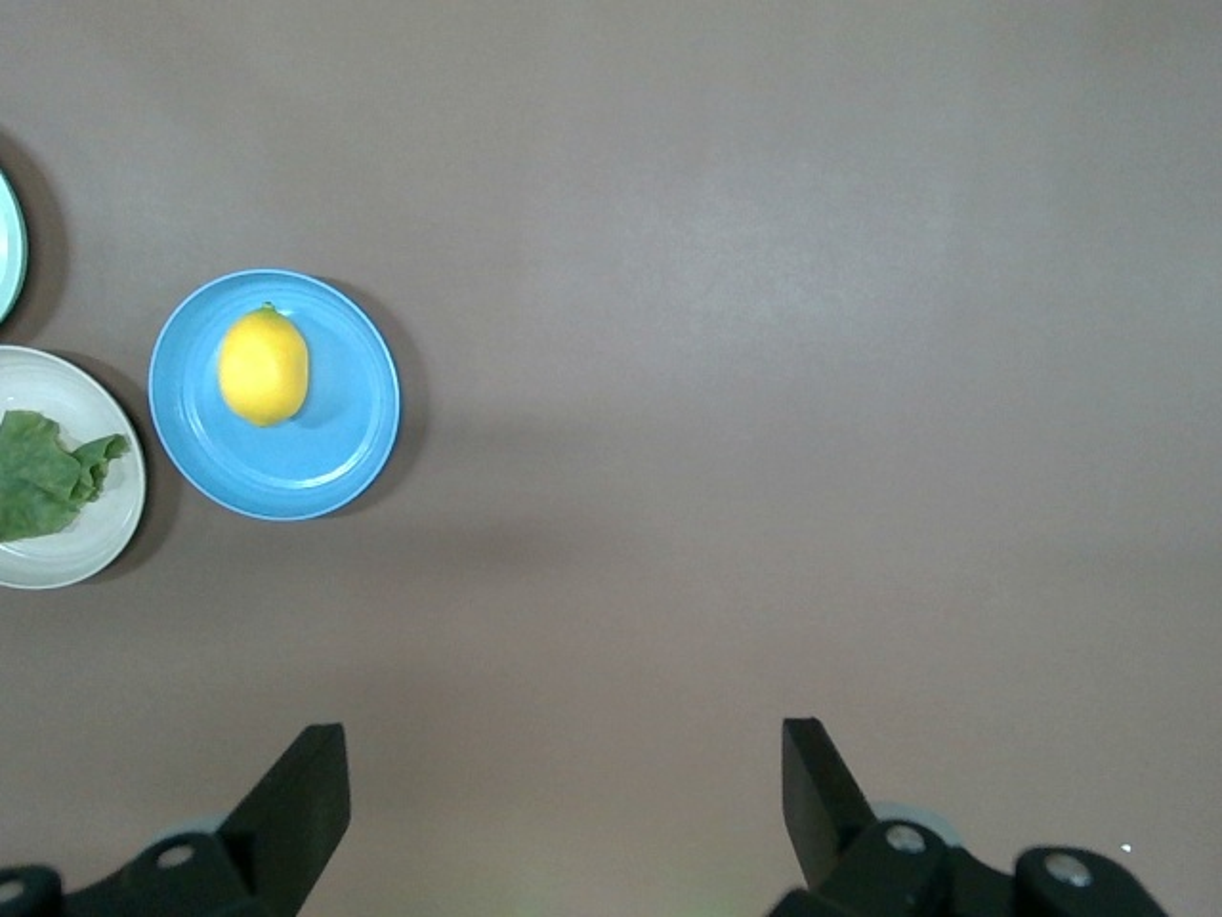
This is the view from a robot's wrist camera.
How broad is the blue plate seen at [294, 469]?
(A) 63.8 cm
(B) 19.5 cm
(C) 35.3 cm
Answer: B
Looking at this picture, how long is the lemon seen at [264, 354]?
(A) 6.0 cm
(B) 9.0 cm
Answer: B
